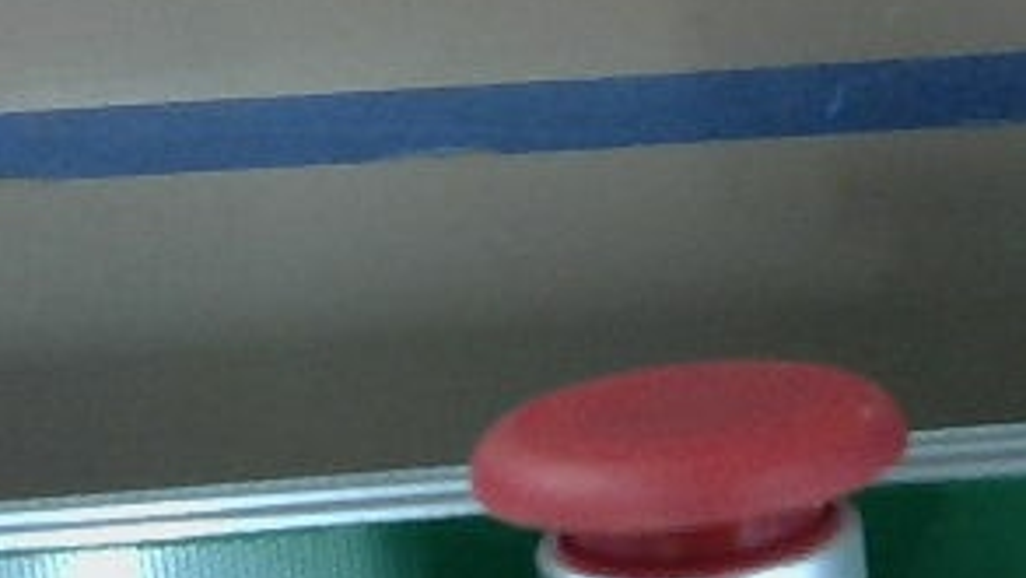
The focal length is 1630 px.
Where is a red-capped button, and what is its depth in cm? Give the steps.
Pixel: (691, 502)
Edges: (477, 451), (901, 451)
Size in the image = 901 - 477 = 424 px
Physical size: about 4.0 cm
Depth = focal length * physical size / size in the image = 1630 * 4.0 / 424 = 15.4 cm
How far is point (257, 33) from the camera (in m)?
0.235
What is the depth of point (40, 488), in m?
0.240
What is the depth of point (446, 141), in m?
0.235
